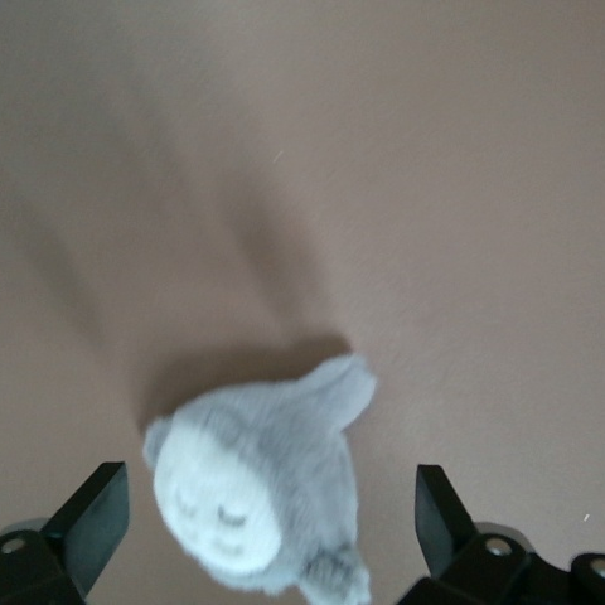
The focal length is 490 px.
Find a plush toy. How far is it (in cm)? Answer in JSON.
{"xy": [259, 498], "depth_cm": 17.9}
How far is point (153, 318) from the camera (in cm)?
22.3
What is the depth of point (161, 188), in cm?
21.0
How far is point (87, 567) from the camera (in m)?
0.12
